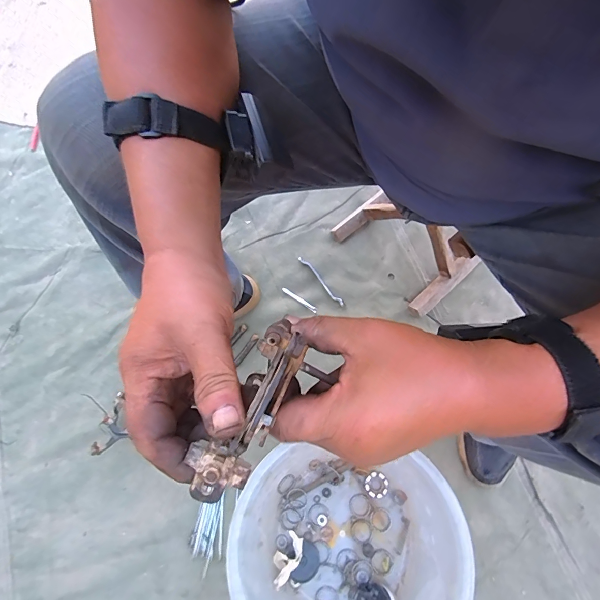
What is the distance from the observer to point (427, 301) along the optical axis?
2.346 feet

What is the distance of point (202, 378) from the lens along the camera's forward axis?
194mm

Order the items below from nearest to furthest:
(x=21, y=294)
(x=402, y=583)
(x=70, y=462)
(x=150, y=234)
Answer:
1. (x=150, y=234)
2. (x=402, y=583)
3. (x=70, y=462)
4. (x=21, y=294)

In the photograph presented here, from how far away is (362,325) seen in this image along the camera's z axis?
0.734 ft

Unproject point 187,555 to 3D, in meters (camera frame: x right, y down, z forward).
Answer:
(-0.185, 0.422, 0.596)

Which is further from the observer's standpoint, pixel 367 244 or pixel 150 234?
pixel 367 244

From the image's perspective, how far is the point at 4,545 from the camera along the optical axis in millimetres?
597

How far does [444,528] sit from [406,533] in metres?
0.08

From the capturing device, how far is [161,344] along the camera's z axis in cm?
20.5

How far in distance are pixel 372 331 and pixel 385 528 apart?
545mm

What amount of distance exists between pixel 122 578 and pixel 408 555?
47.1 cm

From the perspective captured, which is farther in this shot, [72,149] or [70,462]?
[70,462]

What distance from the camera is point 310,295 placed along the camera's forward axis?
2.472ft

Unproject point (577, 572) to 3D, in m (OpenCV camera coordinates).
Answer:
(0.456, 0.447, 0.591)

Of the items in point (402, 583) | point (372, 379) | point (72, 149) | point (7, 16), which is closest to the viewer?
point (372, 379)

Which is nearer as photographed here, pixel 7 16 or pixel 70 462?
pixel 70 462

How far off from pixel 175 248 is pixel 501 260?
1.067 feet

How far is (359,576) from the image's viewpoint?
58.3 centimetres

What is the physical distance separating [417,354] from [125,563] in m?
0.67

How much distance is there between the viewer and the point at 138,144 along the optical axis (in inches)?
9.29

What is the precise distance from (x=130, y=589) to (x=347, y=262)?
0.69m

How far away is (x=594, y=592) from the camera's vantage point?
0.58 m

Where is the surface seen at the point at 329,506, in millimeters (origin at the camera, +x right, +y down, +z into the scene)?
(51, 355, 619)
